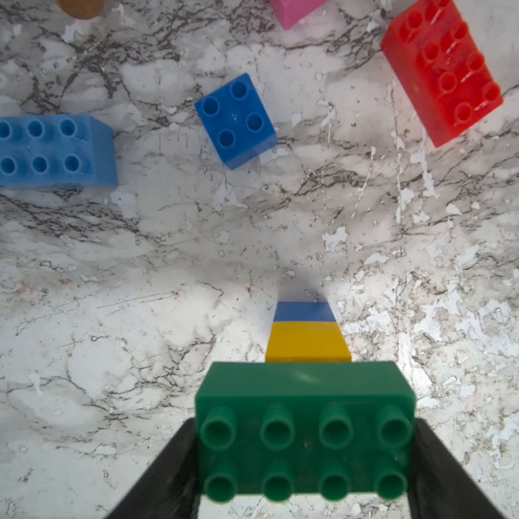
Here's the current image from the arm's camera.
Q1. If both were the same real size, which would look bigger in the photo: the green brick @ (307, 428) or the light-blue studded plastic brick @ (29, 150)?
A1. the green brick

Q2. Would a stick that only spans the distance from the camera to the green brick @ (307, 428) be long enough to touch the light-blue studded plastic brick @ (29, 150) from the camera?
A2. no

Q3. To shift a digital zoom from framing the light-blue studded plastic brick @ (29, 150) to framing the green brick @ (307, 428), which horizontal direction must the view pan in the image, right or left?
A3. right

Q4. Viewing this photo on a small screen that starts at the top and scrolls down, which of the green brick @ (307, 428) or the light-blue studded plastic brick @ (29, 150) comes into view last?
A4. the green brick

Q5. From the viewpoint of someone standing in front of the camera but facing toward the lens, on which side, right or left, does the light-blue studded plastic brick @ (29, 150) sit relative to the green brick @ (307, 428)?
A5. right

